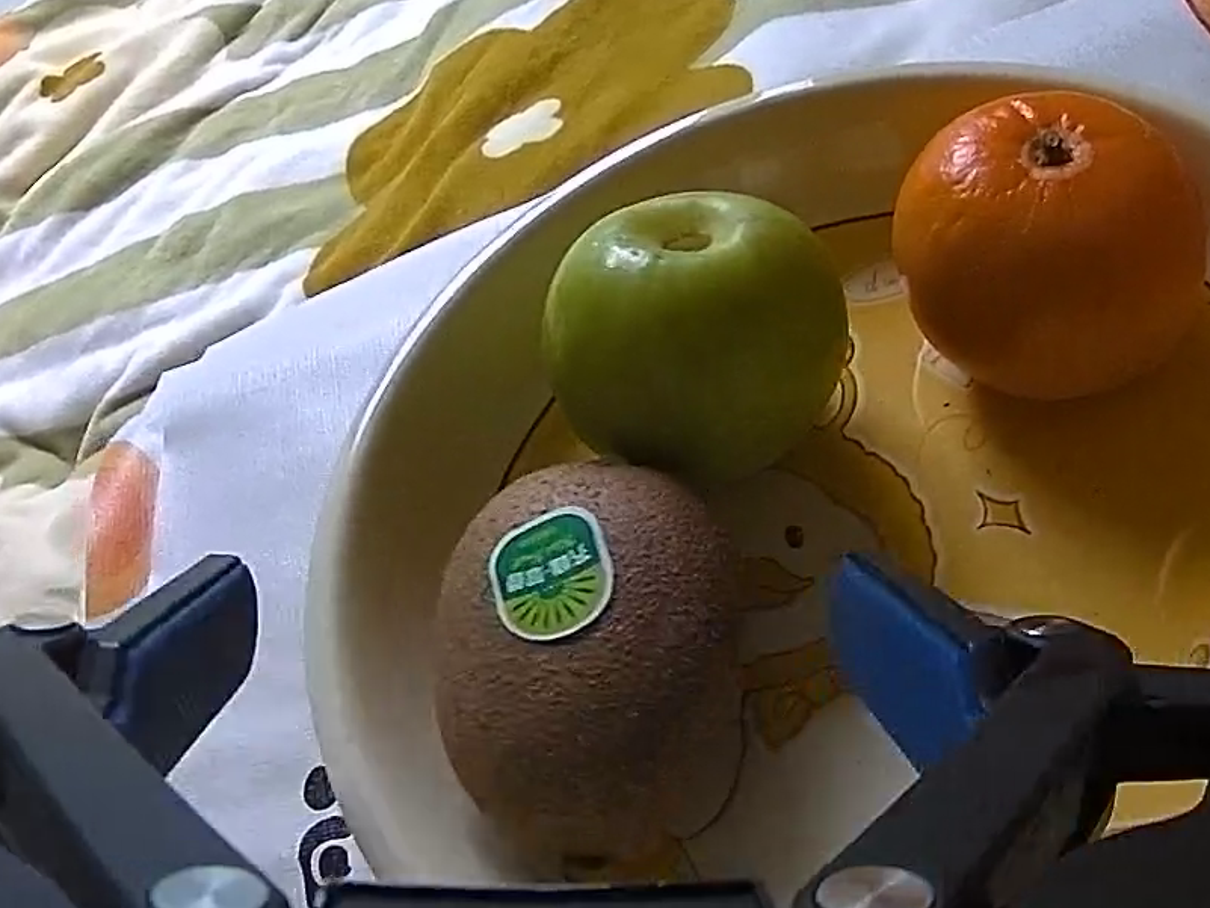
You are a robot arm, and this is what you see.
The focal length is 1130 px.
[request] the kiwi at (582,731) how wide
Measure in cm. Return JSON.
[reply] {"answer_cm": 4.4}
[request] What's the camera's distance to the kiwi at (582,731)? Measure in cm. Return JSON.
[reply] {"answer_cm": 14.8}
